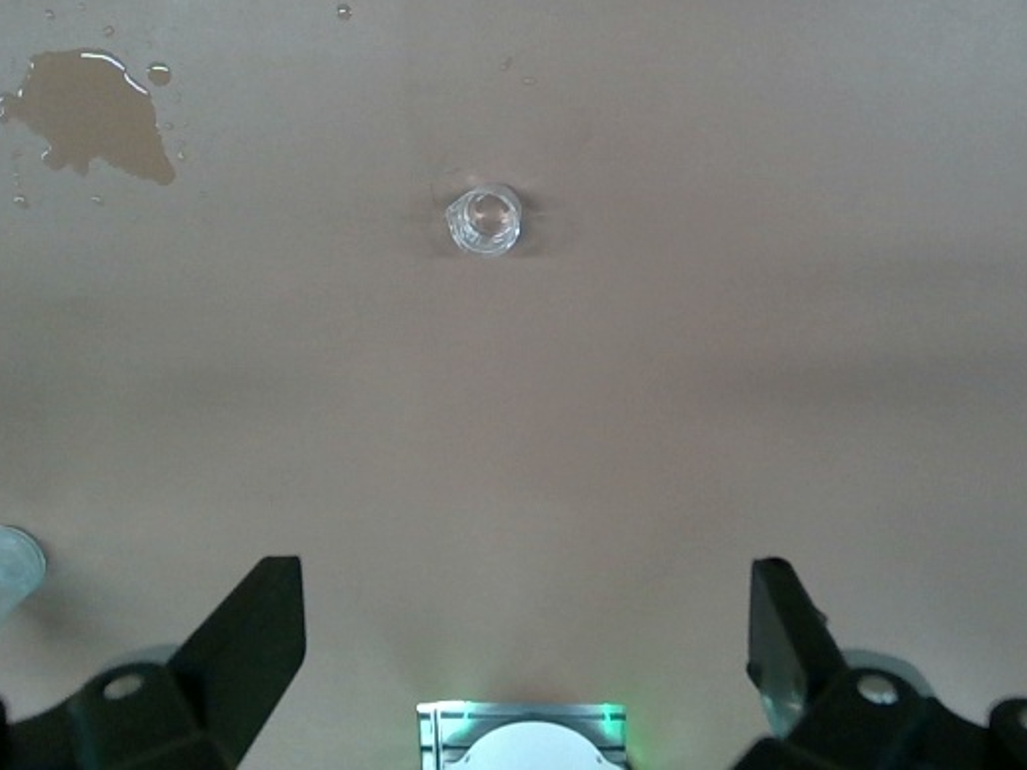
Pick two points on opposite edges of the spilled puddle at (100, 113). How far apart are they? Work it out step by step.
True span ≈ 11.7 cm
Endpoints: (0, 101), (157, 121)
Span in pixels = √((157 − 0)² + (121 − 101)²) = 158 px
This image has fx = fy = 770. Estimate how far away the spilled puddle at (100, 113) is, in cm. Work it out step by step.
Distance from the camera = focal length × true span / span in pixels = 770 × 11.7 / 158 = 57.0 cm
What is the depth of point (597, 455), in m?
0.651
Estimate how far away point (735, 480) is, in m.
0.658
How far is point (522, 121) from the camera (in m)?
0.574
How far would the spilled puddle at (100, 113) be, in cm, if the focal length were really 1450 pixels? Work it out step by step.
Distance from the camera = focal length × true span / span in pixels = 1450 × 11.7 / 158 = 107.4 cm
